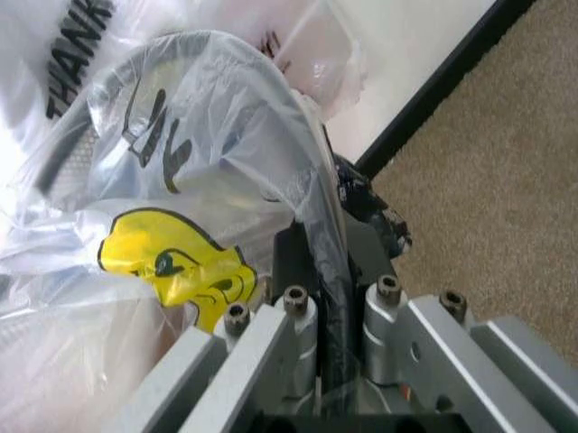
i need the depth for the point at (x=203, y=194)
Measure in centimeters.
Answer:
12.7
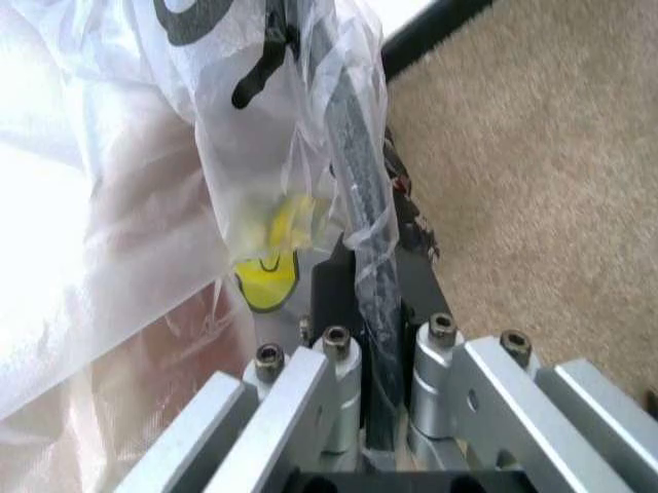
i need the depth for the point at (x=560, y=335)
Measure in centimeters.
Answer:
33.3
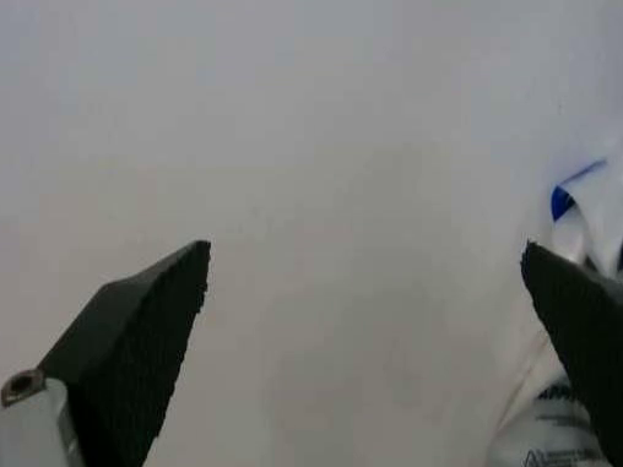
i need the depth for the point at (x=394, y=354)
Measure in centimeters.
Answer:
49.5
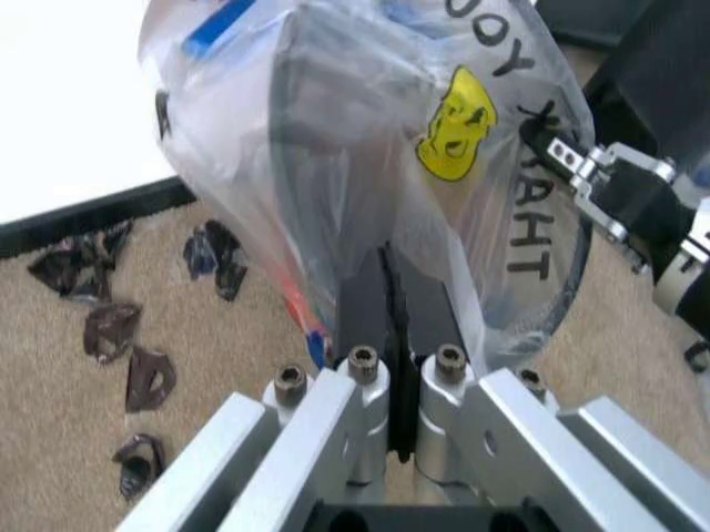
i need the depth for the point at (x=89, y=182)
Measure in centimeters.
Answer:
48.3
